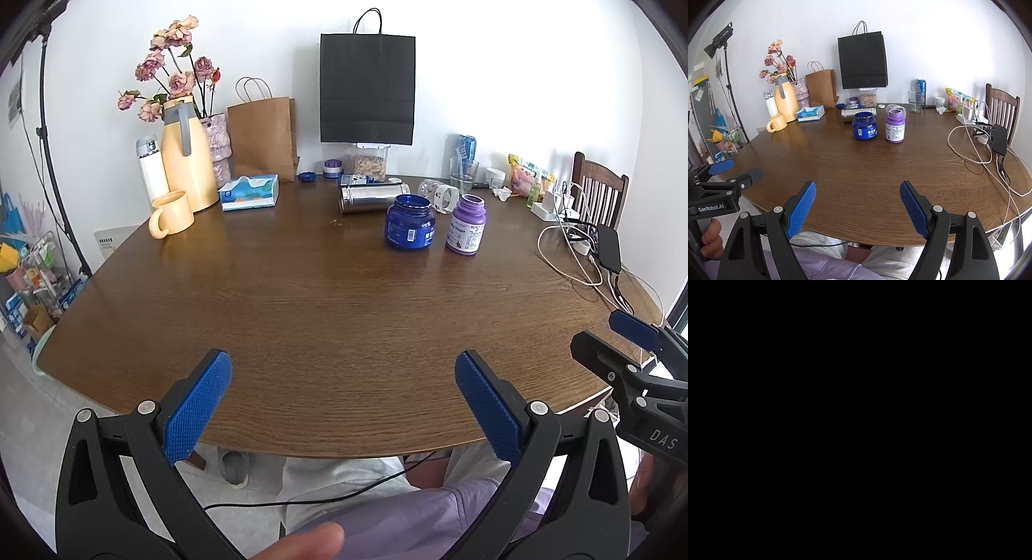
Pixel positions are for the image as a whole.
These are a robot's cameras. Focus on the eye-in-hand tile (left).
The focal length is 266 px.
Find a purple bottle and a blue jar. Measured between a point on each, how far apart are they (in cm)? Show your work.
Purple bottle: at (466, 224), depth ≈ 41.0 cm
Blue jar: at (409, 222), depth ≈ 41.4 cm
Gap across the image ≈ 10.3 cm
Depth gap = 41.4 − 41.0 = 0.4 cm
Total distance = √(gap across the image² + depth gap²) = √(10.3² + 0.4²) = 10.3 cm
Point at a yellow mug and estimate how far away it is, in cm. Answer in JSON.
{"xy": [171, 215], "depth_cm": 48.9}
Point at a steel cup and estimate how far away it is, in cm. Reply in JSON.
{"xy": [373, 197], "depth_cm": 53.5}
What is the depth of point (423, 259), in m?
0.435
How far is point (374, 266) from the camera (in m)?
0.415
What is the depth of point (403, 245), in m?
0.435
